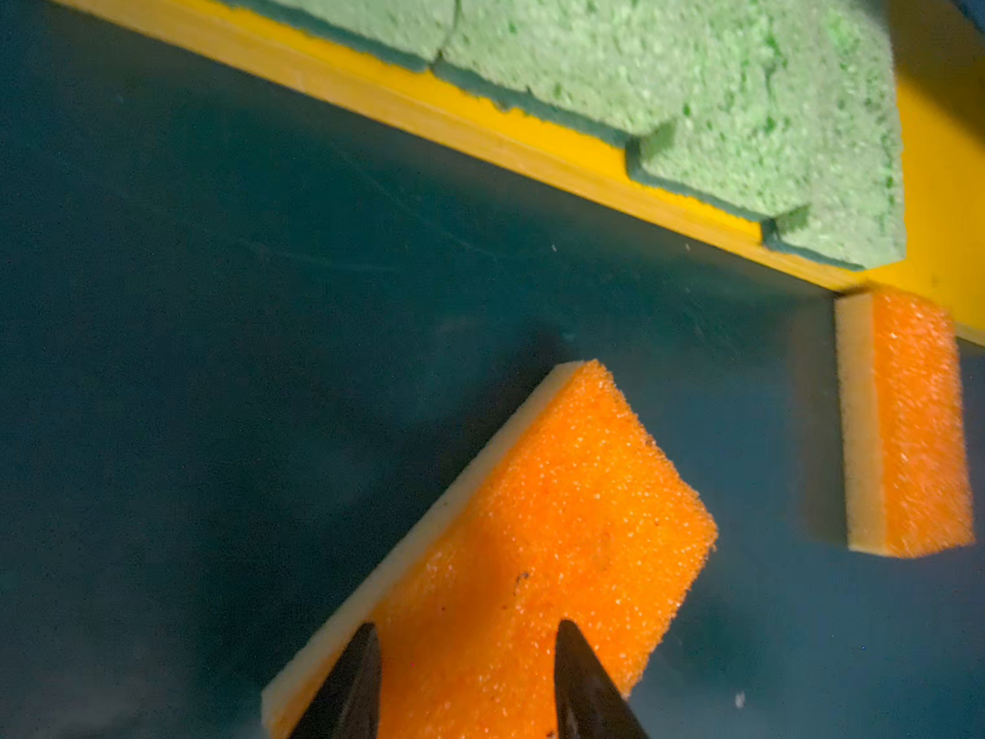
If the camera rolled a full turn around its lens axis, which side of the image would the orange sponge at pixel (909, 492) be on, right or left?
right

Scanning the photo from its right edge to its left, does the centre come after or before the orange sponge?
after

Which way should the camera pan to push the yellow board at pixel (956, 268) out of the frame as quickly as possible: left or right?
left

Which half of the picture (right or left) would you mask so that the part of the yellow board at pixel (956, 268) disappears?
right

